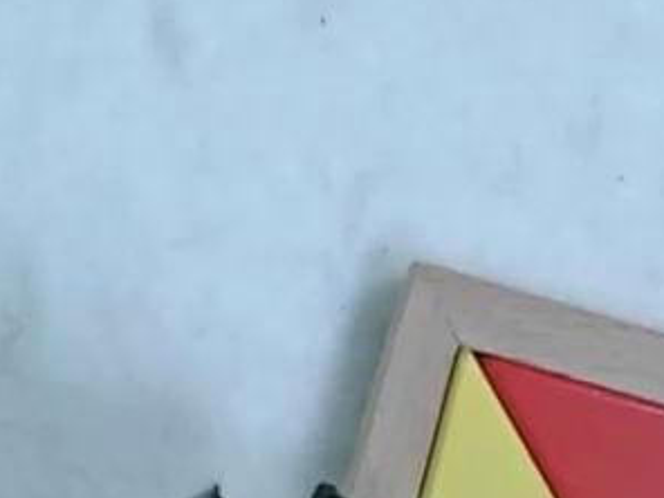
Tell me how far into the scene pixel (279,158) sits, measured from the camera. Give it in cm. Just the number.
14.9

Find the distance between pixel (447,232) and the camera. Give it in cm. Just the number.
15.0

What's the camera depth reading for pixel (124,281), in cm? Just the number.
14.4

How far into the scene is pixel (3,113), counting from the camera, in cm? Just the number.
14.7

Camera-to-pixel (324,335) range, in cm? Just the number.
14.6

